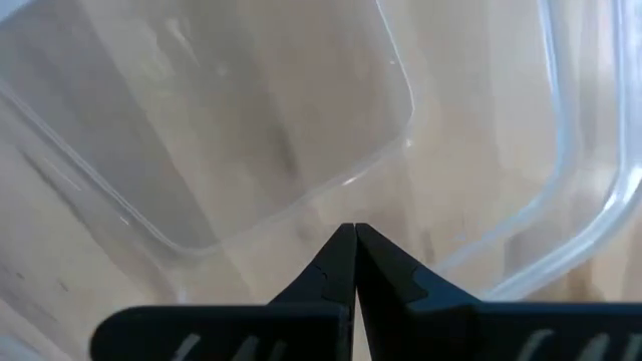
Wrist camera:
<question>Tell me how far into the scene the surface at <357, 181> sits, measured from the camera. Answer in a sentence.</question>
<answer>The surface at <357, 181> has a depth from the camera of 5.8 inches.</answer>
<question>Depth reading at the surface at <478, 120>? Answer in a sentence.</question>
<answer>The range from the camera to the surface at <478, 120> is 5.8 inches.</answer>
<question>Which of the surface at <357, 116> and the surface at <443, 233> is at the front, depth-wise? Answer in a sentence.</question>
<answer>Between the surface at <443, 233> and the surface at <357, 116>, the nearer to the camera turns out to be the surface at <357, 116>.</answer>
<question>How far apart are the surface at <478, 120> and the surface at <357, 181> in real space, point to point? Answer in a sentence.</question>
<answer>In the real scene, the surface at <478, 120> and the surface at <357, 181> are separated by 2.4 inches, point to point.</answer>
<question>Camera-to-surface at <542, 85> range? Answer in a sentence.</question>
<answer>Seen from the camera, the surface at <542, 85> lies at a depth of 5.9 inches.</answer>
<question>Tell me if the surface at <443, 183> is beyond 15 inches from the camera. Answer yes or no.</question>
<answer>No.</answer>
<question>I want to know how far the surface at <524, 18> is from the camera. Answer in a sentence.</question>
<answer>The camera is separated from the surface at <524, 18> by 5.3 inches.</answer>
